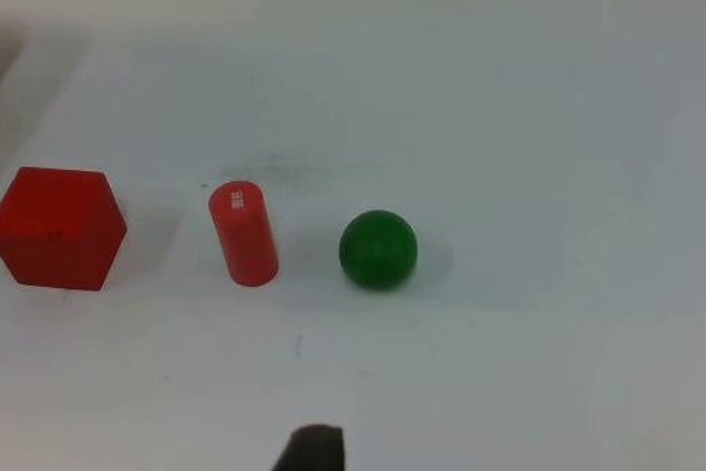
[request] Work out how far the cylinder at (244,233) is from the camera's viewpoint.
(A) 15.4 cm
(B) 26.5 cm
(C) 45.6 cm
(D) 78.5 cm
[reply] C
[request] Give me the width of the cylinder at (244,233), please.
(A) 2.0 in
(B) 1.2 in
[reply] B
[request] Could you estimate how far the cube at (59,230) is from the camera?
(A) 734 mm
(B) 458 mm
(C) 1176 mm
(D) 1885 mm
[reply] B
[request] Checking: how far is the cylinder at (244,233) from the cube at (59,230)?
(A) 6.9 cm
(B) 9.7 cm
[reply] B
